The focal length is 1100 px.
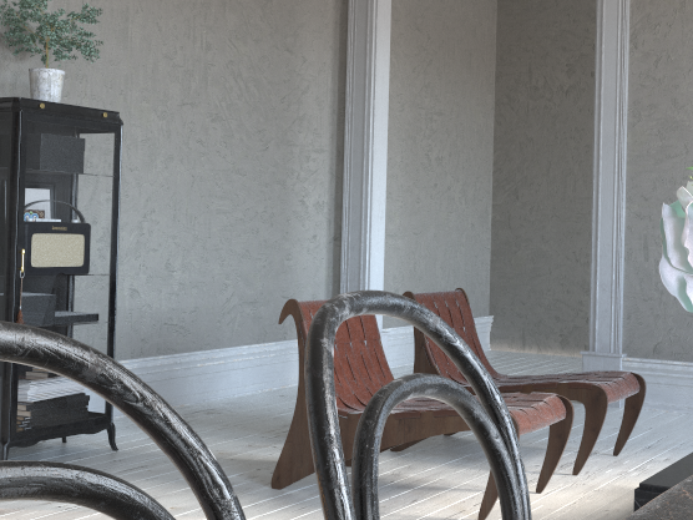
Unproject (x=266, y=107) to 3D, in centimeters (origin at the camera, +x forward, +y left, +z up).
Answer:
(673, 48, 92)

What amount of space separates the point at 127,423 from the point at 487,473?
199 cm

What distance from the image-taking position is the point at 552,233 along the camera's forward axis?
9.03 m

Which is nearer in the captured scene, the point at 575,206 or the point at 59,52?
the point at 59,52

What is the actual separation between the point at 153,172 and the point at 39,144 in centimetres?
144

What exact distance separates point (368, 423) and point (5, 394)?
3.79 meters

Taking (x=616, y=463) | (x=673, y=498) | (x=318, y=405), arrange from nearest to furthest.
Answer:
(x=318, y=405)
(x=673, y=498)
(x=616, y=463)

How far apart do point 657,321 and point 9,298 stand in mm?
3511

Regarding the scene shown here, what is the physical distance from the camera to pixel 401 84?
804cm

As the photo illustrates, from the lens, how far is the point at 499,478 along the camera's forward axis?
3.85 feet

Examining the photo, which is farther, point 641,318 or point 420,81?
point 420,81

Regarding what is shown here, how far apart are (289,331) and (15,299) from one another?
272 centimetres

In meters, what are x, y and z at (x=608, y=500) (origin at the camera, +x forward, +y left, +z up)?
(4.06, -0.97, -0.89)

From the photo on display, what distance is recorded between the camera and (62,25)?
4623 millimetres

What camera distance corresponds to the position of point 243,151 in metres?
6.57

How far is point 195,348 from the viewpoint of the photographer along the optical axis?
6298mm

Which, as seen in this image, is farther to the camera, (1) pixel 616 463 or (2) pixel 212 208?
(2) pixel 212 208

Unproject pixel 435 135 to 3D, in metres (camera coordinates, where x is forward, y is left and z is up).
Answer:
(8.49, -0.69, 0.96)

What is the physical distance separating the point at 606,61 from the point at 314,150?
6.48 feet

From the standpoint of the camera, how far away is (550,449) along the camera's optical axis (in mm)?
4142

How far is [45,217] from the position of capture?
459 cm

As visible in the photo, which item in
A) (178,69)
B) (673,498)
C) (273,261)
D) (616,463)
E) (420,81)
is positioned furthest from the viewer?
(420,81)

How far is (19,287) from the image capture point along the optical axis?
449 cm
